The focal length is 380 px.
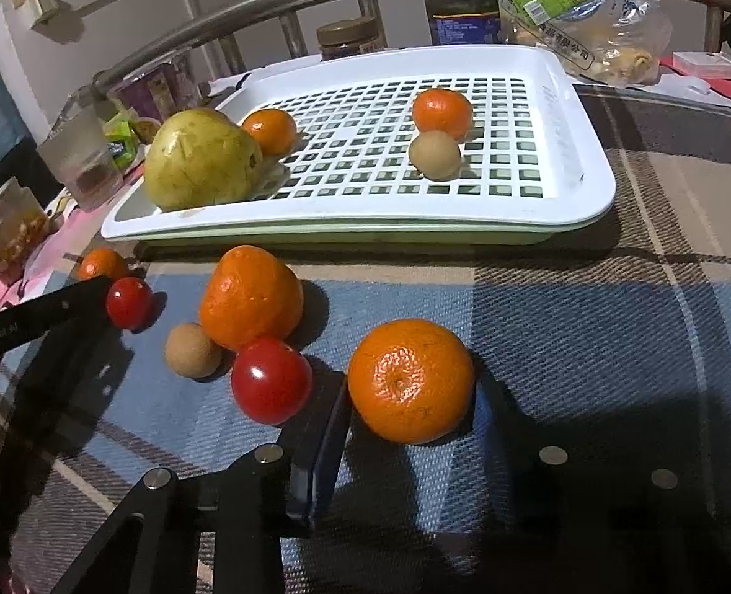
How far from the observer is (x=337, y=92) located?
0.326 m

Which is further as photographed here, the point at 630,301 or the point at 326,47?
the point at 326,47

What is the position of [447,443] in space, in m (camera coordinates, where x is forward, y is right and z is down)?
(0.118, 0.026, 0.049)

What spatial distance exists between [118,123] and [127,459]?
48.2 centimetres

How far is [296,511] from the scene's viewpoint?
7.1 centimetres

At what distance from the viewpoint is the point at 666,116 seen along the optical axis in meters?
0.212

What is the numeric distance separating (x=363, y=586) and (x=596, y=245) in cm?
16.8

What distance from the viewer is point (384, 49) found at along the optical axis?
1.225ft

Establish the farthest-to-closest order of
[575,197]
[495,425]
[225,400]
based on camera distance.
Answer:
[225,400] → [575,197] → [495,425]

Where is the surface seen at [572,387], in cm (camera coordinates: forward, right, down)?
(11.6, 7.1, 3.2)

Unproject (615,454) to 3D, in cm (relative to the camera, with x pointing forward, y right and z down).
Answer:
(9.6, 7.9, 5.3)

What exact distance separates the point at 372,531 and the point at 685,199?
224 mm

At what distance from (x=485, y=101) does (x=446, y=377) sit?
0.757ft

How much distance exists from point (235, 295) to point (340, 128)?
0.185 metres

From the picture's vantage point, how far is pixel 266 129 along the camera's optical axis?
0.242 m

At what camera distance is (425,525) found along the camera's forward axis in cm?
10.2

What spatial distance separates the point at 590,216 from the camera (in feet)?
0.392

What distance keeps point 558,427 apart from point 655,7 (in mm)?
404

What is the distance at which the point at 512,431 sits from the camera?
0.083m

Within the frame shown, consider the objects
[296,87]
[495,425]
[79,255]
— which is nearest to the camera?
[495,425]

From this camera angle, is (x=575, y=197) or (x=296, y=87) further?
(x=296, y=87)

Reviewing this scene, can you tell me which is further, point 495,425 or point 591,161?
point 591,161

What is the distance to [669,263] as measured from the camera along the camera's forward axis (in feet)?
0.436
